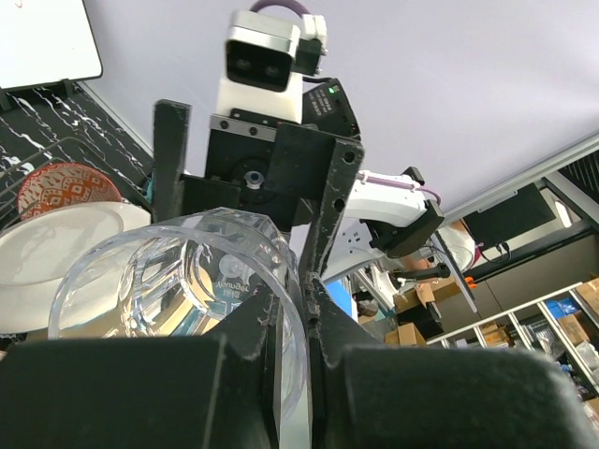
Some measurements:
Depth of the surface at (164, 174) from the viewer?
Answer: 9.1 inches
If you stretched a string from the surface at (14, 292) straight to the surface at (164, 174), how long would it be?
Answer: 8.5 inches
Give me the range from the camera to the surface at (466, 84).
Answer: 30.5 inches
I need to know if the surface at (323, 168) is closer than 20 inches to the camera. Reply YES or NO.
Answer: YES
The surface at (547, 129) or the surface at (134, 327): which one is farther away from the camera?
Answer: the surface at (547, 129)
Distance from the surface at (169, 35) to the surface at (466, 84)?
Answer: 24.9 inches
